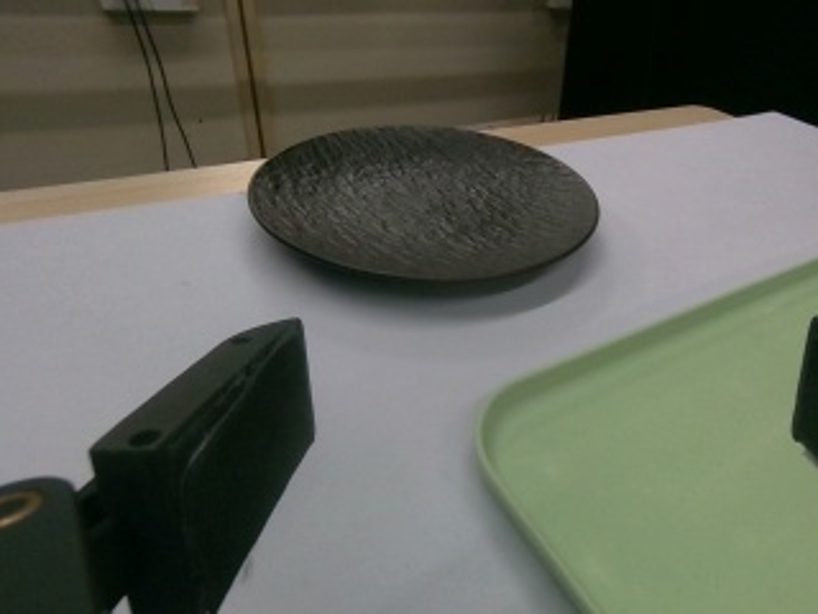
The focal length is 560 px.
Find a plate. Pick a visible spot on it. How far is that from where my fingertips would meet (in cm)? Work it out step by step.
Where the fingertips would meet: pixel (548, 339), depth ≈ 11.2 cm
Plate: pixel (423, 200), depth ≈ 35.8 cm
Forward = object depth - fingertip depth = 35.8 - 11.2 = 24.6 cm
Right of the fingertips ≈ -5.8 cm
Down from the fingertips ≈ -7.5 cm
Straight-line distance = sqrt(forward^2 + right^2 + down^2) = sqrt(24.6^2 + (-5.8)^2 + (-7.5)^2) = 26.4 cm
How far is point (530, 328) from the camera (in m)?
0.27
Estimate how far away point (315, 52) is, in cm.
137.0
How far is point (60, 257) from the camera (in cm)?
27.5
